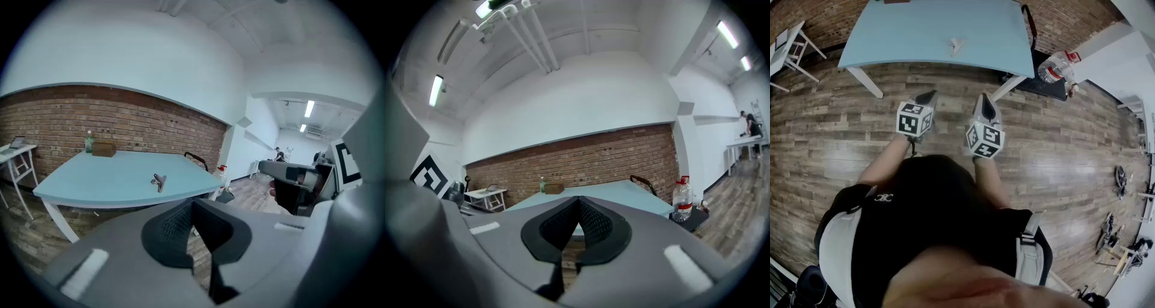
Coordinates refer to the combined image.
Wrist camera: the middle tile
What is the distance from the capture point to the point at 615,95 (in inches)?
41.11

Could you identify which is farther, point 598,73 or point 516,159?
point 516,159

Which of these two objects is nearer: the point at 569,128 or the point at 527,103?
the point at 569,128

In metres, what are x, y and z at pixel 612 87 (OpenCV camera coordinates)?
(0.473, -0.903, 1.058)

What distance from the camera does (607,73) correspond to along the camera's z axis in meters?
1.087

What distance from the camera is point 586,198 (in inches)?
3.87

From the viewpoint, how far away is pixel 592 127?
1070mm

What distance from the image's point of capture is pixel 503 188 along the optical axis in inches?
55.89

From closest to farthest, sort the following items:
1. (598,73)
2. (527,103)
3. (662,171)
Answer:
(662,171) → (598,73) → (527,103)

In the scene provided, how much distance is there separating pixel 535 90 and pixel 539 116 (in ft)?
1.870

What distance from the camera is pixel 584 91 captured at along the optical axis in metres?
1.123

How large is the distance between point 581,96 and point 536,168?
1.235 m

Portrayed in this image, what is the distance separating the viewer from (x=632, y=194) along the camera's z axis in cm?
62.3

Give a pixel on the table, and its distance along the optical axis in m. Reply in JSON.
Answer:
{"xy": [626, 193], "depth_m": 0.671}

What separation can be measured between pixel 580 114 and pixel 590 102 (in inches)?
8.38

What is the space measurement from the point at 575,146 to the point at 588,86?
886mm

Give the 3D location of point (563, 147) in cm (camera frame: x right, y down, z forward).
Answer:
(-21.2, -7.7, 125.4)

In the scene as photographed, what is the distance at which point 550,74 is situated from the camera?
1.268 m
